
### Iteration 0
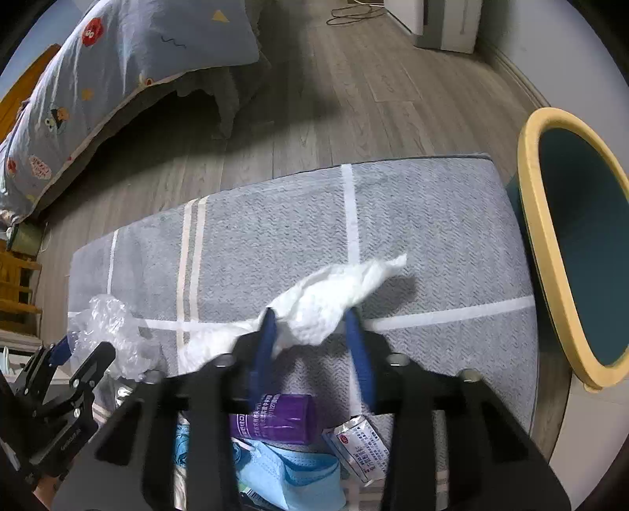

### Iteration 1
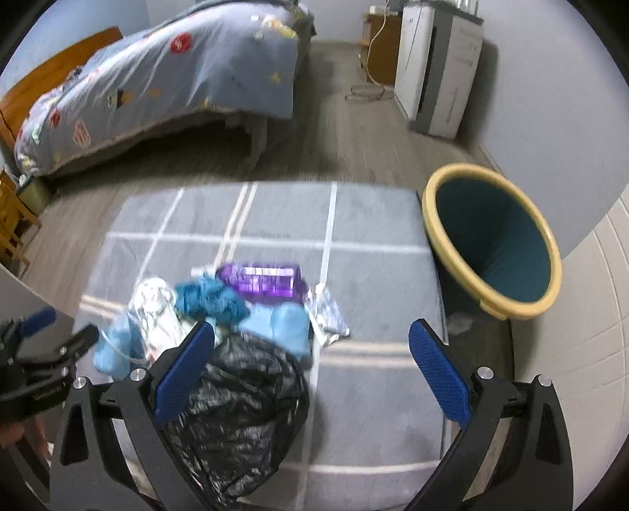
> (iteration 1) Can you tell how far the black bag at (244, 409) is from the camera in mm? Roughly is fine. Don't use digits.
one hundred forty-five millimetres
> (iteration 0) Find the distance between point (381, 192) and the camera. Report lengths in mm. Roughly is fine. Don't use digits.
one hundred fifty-one millimetres
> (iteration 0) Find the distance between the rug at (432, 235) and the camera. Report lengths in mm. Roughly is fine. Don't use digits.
one hundred thirty-seven millimetres
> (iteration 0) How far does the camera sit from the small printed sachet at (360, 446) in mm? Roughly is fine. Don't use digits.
one hundred nine millimetres
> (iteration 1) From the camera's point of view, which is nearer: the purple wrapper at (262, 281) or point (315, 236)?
the purple wrapper at (262, 281)
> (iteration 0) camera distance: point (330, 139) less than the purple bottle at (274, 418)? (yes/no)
no
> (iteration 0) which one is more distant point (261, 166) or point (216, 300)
point (261, 166)
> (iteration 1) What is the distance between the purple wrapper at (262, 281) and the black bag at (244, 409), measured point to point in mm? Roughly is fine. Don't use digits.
one hundred twenty-six millimetres
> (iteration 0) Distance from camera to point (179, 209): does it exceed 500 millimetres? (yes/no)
no
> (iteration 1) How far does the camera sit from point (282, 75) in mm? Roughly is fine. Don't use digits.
five hundred four millimetres
